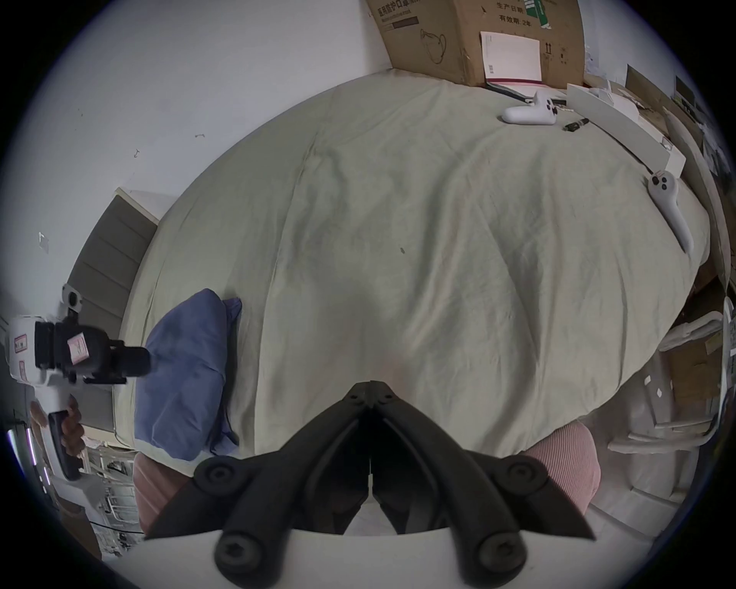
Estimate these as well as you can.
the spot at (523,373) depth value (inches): 4.5
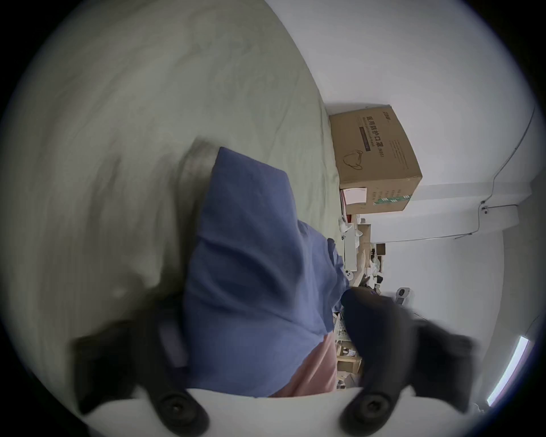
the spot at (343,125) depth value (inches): 35.8
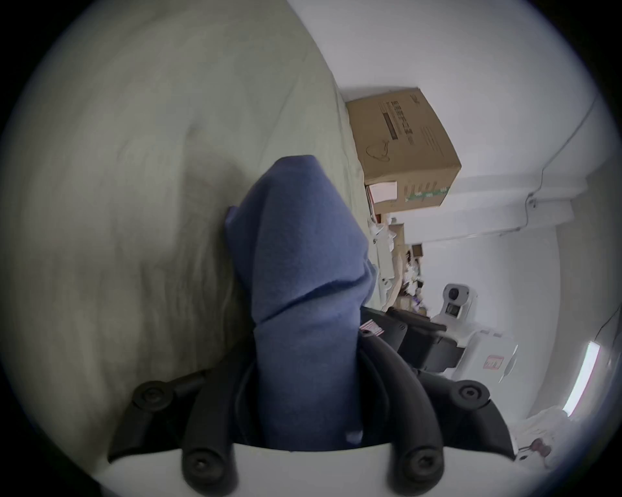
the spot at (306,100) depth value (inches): 7.8
